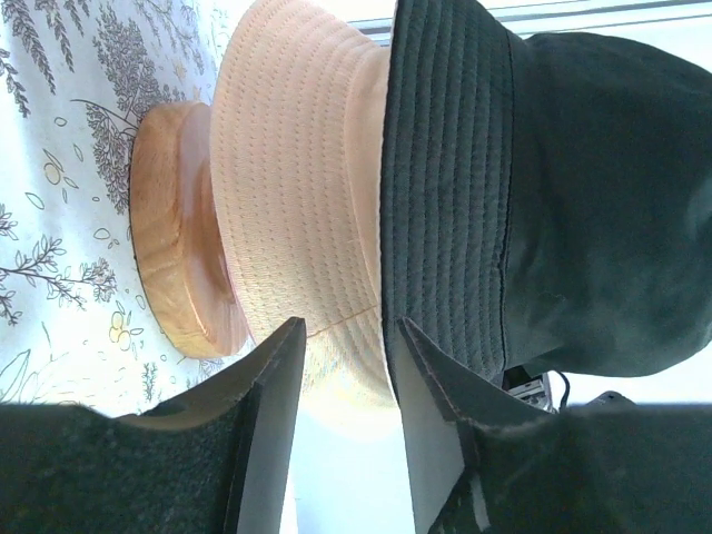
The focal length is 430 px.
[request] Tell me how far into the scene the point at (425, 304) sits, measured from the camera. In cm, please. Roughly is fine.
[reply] 17 centimeters
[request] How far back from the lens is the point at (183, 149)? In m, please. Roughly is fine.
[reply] 0.21 meters
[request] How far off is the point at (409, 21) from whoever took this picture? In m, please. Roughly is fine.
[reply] 0.16 meters
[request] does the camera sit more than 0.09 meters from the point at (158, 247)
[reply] Yes
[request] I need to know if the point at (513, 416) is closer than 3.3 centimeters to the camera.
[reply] No
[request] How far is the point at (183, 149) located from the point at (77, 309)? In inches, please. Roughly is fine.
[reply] 4 inches
